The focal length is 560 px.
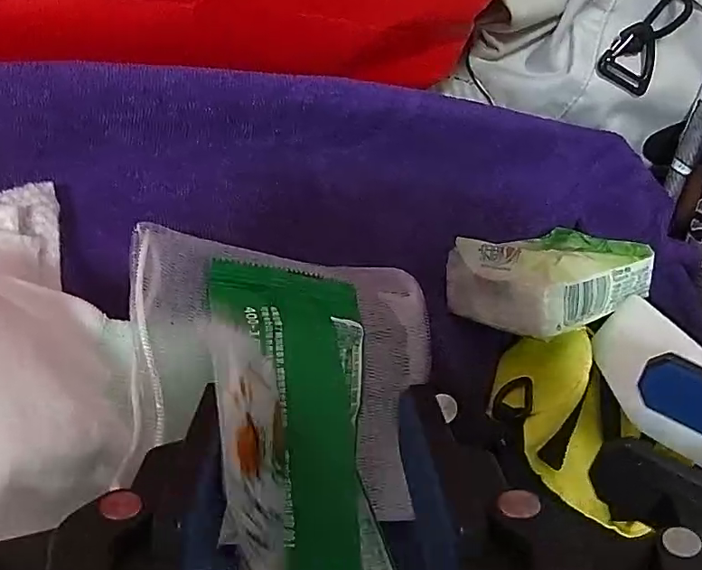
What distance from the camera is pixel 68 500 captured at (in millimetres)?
95

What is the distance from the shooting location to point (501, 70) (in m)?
0.28

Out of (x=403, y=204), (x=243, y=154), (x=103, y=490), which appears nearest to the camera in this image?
(x=103, y=490)

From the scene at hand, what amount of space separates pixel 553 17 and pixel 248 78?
0.17m

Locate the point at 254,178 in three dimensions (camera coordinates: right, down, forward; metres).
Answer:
(-0.036, -0.040, 0.204)

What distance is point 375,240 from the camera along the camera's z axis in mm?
217

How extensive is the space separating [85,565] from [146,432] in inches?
2.35

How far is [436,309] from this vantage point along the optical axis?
0.21 m

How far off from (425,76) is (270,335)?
0.498 feet

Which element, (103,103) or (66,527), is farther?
(103,103)

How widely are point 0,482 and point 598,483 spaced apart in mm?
131

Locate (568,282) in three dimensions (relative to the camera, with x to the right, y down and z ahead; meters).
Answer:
(0.072, 0.000, 0.175)

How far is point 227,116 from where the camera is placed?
191mm

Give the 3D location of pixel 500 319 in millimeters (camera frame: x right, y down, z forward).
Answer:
(54, 13, 195)

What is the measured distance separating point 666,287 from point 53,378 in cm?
26.0

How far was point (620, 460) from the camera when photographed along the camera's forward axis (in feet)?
0.38

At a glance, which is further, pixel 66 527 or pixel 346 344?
pixel 346 344

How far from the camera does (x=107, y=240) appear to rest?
174mm

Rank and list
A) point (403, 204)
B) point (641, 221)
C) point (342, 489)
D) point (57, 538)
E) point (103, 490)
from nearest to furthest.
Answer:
point (57, 538) < point (103, 490) < point (342, 489) < point (403, 204) < point (641, 221)

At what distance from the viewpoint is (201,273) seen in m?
0.16

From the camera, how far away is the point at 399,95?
21.6 cm

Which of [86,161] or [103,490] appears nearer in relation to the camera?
[103,490]

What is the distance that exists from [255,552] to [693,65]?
0.31 metres
